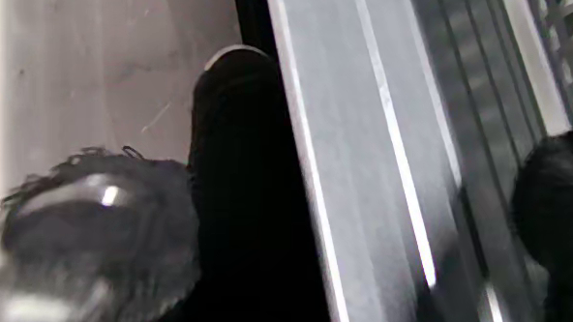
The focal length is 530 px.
What is the distance between the camera and the spot at <76, 30>? Round it. Answer in a sentence. -> It's about 16 cm away.
Find the depth of the spot at <200, 22>. Round it. Tell me briefly. -> About 19 cm.
what is distance of the spot at <78, 20> to the camera
Round it. Answer in a sentence. -> The spot at <78, 20> sits about 16 cm away.
Depth reading at the spot at <5, 119>? Round it. Answer in a sentence. -> The camera is 14 cm from the spot at <5, 119>.
How far away from the viewer does the spot at <84, 113> sit? Round it. Tell me briefly. -> Around 15 cm.
